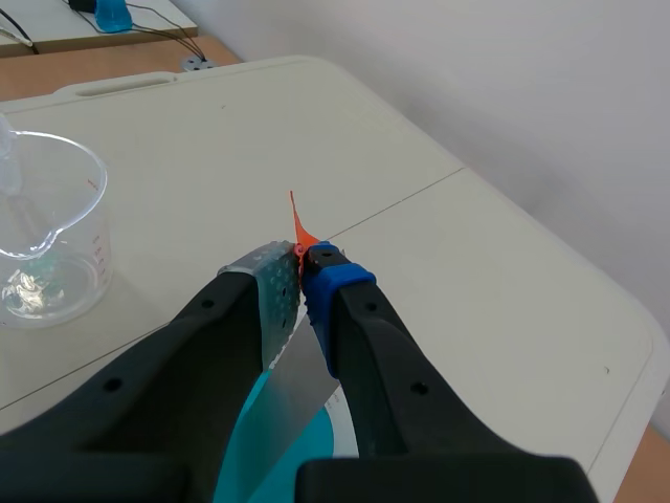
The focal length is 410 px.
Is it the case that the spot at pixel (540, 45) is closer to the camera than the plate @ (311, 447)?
no
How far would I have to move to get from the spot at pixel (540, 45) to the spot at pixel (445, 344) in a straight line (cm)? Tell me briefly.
Straight line: 40.2 cm.
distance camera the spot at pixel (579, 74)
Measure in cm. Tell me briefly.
I'd estimate 48.3 cm.
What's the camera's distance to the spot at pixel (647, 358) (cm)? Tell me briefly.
37.7 cm.
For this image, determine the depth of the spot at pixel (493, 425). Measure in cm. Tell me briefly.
About 29.4 cm.
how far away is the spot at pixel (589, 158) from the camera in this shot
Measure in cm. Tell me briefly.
Looks like 51.5 cm.
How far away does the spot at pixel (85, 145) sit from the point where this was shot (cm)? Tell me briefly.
Roughly 35.8 cm from the viewpoint.
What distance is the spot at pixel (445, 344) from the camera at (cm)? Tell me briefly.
Close to 32.9 cm.
